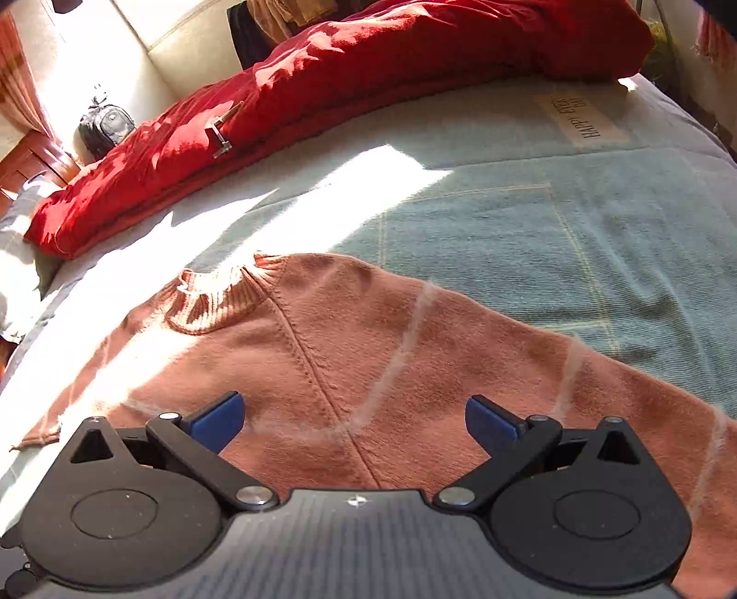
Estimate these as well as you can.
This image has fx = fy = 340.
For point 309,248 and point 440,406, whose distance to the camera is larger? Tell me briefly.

I'd go with point 309,248.

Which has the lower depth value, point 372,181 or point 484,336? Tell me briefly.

Point 484,336 is closest.

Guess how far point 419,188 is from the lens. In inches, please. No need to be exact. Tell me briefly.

About 12 inches.

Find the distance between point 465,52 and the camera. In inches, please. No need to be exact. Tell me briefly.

I'd estimate 14 inches.

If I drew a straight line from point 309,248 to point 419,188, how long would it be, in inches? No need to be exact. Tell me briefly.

My estimate is 5 inches.

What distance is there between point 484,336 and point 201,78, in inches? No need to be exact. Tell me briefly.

Approximately 102 inches.

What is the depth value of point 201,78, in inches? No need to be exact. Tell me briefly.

Estimated at 70 inches.

